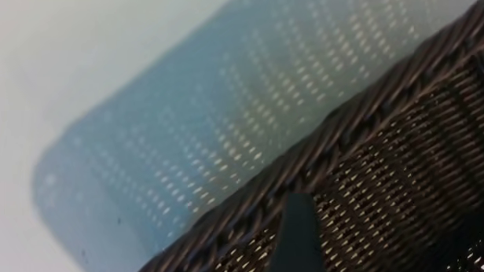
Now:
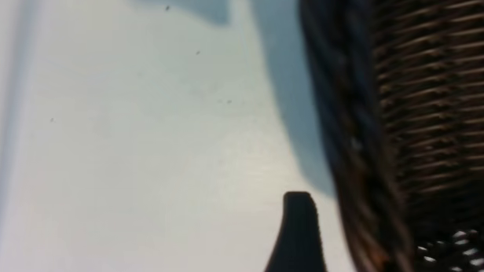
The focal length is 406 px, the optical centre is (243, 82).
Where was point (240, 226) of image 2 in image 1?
out of view
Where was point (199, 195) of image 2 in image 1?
out of view
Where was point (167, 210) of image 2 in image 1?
out of view
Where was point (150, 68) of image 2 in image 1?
out of view
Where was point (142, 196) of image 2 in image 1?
out of view
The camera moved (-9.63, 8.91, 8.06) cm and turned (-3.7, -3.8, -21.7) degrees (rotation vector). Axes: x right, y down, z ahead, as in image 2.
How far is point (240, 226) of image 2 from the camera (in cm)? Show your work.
In image 1: out of view, so can't triangulate
Estimated depth ≈ 19.1 cm
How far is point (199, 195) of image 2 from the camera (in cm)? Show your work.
In image 1: out of view, so can't triangulate
Estimated depth ≈ 18.7 cm
